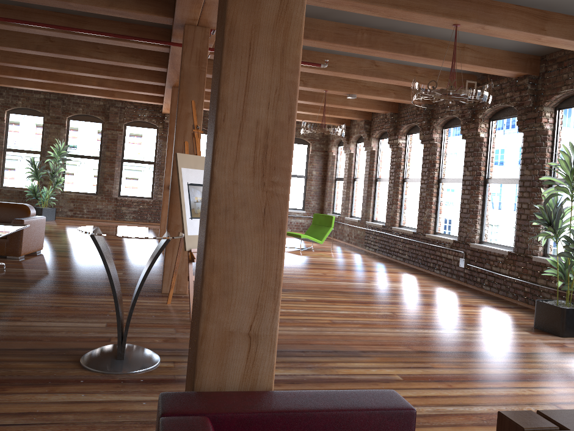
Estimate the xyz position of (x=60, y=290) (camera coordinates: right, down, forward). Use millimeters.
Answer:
(-2465, 808, 5977)

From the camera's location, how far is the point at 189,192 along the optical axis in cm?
529

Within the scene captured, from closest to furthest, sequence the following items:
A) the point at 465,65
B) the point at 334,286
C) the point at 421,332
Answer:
the point at 421,332 < the point at 465,65 < the point at 334,286

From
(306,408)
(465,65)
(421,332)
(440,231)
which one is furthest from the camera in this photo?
(440,231)

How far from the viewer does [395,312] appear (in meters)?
6.25

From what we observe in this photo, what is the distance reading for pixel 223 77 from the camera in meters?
1.88

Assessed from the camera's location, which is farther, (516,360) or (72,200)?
(72,200)

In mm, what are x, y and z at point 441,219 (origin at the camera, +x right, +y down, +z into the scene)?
(2835, 65, 9899)

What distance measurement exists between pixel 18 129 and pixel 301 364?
13.0m

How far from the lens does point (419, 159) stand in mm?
10915

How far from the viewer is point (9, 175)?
14.3 metres

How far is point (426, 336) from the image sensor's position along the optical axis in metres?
5.29

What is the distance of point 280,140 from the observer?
1942 millimetres

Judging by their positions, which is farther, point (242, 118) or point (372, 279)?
point (372, 279)

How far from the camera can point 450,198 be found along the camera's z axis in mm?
9656

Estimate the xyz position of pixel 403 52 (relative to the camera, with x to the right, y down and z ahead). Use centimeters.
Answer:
(148, -206, 673)

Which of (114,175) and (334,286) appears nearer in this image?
(334,286)

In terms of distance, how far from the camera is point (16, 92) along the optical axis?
46.1 feet

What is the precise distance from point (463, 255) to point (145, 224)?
9.09m

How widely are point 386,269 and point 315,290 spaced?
2944 mm

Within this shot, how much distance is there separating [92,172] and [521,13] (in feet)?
40.0

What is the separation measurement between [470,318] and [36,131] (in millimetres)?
12467

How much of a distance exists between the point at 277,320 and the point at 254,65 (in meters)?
0.92
